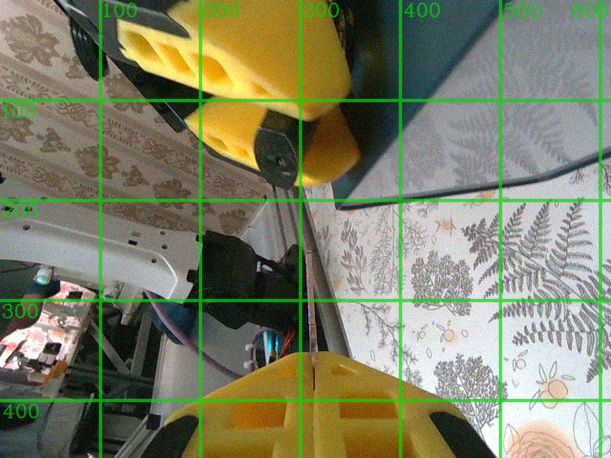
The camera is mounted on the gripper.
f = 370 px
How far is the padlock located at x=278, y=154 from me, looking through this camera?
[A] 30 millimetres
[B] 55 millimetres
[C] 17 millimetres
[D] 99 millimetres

[D]

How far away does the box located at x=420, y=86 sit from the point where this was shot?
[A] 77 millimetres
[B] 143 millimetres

[A]

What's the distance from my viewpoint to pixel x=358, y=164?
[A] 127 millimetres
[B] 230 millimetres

[A]

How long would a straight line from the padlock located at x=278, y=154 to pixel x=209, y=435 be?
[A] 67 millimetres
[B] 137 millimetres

[A]

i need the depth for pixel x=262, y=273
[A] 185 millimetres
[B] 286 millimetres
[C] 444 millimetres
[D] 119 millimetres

[C]

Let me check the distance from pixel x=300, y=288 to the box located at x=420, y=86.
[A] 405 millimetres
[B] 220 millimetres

[A]

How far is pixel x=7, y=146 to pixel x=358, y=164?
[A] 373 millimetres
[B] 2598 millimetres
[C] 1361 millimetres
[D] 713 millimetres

[D]

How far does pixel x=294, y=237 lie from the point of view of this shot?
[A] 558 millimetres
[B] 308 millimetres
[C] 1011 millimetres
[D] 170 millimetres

[A]

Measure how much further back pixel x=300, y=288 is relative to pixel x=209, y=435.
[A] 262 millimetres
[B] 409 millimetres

[B]

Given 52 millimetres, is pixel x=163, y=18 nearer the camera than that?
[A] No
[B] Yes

[A]

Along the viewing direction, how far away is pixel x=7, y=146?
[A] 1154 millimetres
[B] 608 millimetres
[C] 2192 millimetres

[B]

